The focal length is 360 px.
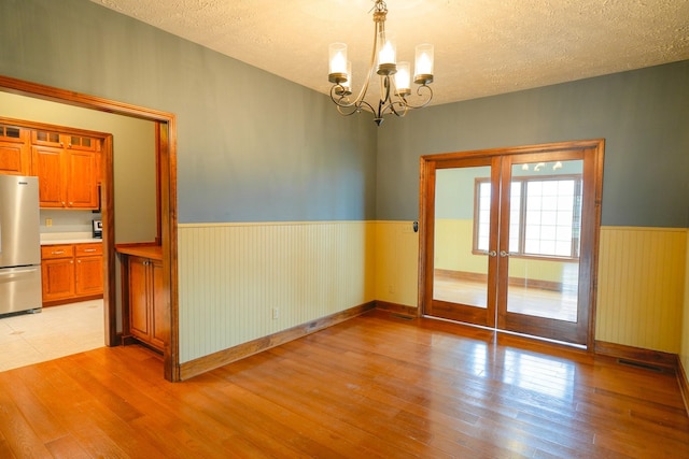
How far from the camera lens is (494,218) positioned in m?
4.32

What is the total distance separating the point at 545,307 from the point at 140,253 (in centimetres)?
422

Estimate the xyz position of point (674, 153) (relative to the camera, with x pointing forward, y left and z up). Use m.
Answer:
(3.29, -2.98, 0.69)

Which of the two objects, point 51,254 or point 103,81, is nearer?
point 103,81

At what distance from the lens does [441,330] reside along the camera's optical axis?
432cm

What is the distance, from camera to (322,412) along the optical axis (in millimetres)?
2527

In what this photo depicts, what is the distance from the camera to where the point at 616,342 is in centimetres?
357

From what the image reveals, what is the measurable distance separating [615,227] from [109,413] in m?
4.55

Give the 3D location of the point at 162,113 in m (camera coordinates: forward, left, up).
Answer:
(2.79, 1.40, 0.89)

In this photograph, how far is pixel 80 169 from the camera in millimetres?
5586

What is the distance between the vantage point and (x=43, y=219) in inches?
217

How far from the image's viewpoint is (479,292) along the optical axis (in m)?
4.48

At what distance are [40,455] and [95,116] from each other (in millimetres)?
3193

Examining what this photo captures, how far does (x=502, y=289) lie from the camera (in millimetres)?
4301

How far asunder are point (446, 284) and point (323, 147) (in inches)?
92.1

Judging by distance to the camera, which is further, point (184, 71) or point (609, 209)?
point (609, 209)

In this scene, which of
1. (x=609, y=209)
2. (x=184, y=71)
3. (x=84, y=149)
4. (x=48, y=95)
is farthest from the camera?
(x=84, y=149)

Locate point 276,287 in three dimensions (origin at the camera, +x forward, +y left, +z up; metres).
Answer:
(3.77, 0.71, -0.60)

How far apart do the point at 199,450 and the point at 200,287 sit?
1.33m

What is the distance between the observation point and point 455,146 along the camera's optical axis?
4500mm

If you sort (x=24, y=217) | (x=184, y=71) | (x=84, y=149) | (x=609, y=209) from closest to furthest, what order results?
1. (x=184, y=71)
2. (x=609, y=209)
3. (x=24, y=217)
4. (x=84, y=149)

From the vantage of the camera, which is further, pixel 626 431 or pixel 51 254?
pixel 51 254

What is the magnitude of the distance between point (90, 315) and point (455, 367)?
4.53m
